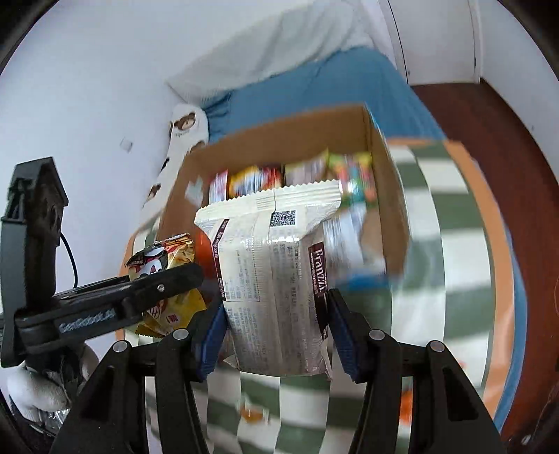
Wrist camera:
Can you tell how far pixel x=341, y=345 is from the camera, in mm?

81 millimeters

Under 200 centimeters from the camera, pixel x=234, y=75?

yes

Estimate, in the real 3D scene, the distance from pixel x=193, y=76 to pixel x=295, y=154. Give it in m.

1.488 meters

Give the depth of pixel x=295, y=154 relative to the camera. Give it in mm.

358 millimeters

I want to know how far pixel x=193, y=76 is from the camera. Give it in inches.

46.7 inches

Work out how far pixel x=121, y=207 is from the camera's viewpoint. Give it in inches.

37.2 inches

